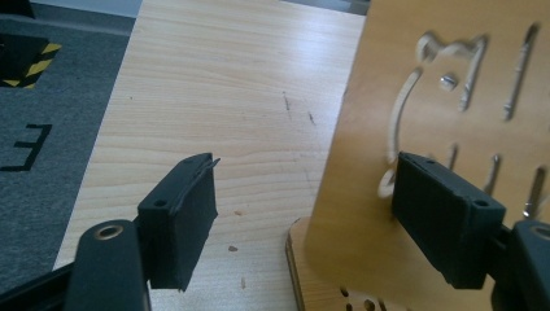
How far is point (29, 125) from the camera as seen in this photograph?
92.2 cm

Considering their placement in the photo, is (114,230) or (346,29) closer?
(114,230)

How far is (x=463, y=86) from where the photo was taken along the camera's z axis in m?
0.12

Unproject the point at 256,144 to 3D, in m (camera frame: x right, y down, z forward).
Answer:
(-0.015, -0.009, 0.224)

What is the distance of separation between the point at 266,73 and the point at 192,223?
9.68 inches

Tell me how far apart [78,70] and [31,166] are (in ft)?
1.66

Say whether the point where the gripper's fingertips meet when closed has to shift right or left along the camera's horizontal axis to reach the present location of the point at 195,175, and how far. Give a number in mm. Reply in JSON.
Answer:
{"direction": "left", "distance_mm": 33}

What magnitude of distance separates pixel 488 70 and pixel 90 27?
169.3 cm

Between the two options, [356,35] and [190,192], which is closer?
[190,192]

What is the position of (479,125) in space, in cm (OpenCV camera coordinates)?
(8.6, -1.3, 11.8)

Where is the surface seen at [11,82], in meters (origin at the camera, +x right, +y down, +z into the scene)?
(-0.969, -0.270, 1.026)

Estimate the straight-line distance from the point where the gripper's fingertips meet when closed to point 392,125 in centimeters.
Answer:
4.6

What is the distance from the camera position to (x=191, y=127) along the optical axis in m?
0.22

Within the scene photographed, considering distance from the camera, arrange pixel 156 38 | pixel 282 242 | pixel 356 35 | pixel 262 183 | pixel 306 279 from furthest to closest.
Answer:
pixel 356 35 > pixel 156 38 > pixel 262 183 > pixel 282 242 > pixel 306 279

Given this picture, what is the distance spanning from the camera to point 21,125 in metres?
0.92

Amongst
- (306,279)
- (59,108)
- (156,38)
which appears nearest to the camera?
(306,279)

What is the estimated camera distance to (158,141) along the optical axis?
0.669 feet

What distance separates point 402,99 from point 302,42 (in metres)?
0.28

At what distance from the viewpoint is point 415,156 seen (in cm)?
9.4

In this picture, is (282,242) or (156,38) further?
(156,38)

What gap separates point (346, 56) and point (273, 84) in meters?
0.15

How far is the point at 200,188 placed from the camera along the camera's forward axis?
0.277ft

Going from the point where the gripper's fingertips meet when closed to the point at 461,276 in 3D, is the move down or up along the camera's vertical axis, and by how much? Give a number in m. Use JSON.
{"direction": "down", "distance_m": 0.024}

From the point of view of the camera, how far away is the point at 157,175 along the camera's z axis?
185 millimetres

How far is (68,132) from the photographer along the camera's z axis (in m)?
0.93

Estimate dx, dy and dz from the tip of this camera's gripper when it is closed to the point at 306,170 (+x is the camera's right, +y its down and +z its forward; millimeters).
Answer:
(15, 4, 105)

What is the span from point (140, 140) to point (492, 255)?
20.3 centimetres
